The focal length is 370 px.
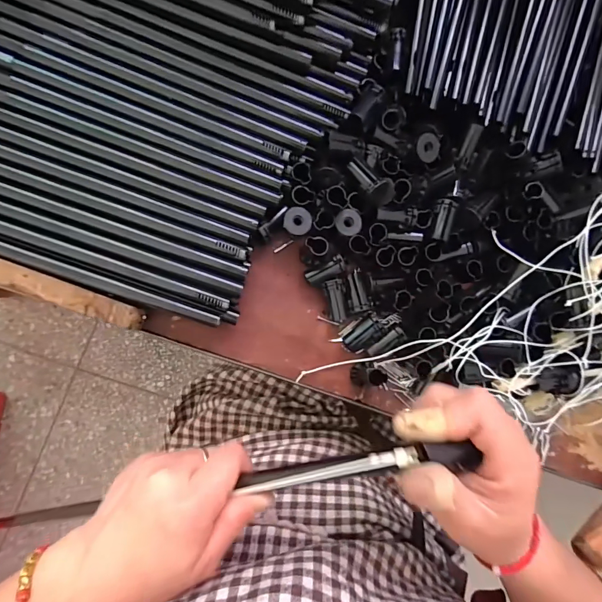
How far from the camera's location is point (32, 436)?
0.944 meters

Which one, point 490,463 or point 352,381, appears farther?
point 352,381

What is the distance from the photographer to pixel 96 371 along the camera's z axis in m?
0.977

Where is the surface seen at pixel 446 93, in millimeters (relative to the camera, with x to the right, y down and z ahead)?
(117, -167, 294)

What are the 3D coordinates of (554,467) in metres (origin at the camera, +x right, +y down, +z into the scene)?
(0.245, 0.160, 0.346)

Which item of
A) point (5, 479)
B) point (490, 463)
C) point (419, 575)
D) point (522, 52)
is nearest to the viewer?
point (490, 463)

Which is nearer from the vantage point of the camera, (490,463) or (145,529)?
(490,463)

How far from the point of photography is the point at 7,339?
946 mm

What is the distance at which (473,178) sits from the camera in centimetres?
32.0

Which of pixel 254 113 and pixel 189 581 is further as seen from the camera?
pixel 254 113

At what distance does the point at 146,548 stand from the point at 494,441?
7.28 inches

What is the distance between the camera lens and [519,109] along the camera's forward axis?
30.4 cm

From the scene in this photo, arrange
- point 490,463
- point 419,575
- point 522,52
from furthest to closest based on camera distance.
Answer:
point 522,52 > point 419,575 > point 490,463

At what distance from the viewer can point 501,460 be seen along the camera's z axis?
0.556 ft

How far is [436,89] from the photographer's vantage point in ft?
0.952

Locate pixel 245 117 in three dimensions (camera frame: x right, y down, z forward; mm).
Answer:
(-44, -146, 294)

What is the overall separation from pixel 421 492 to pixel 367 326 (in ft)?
0.544

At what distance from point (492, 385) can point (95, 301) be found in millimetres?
327

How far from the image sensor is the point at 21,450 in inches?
37.15

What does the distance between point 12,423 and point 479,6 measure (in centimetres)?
122.1

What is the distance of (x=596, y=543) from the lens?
1.051 ft

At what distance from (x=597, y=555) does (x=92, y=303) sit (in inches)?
18.26

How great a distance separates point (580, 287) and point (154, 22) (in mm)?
404
